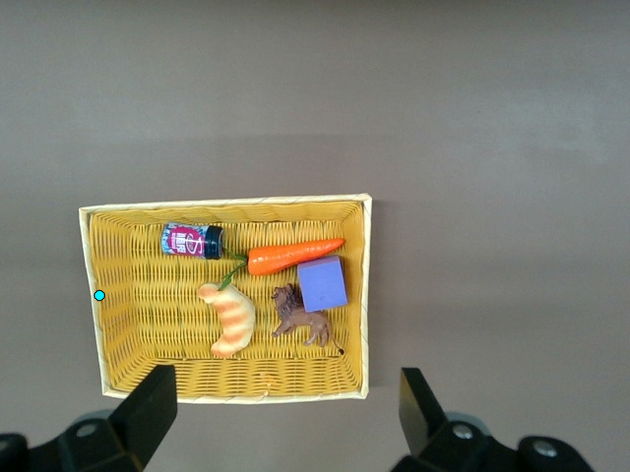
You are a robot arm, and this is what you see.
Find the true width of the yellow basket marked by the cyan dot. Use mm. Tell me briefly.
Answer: Just about 383 millimetres.
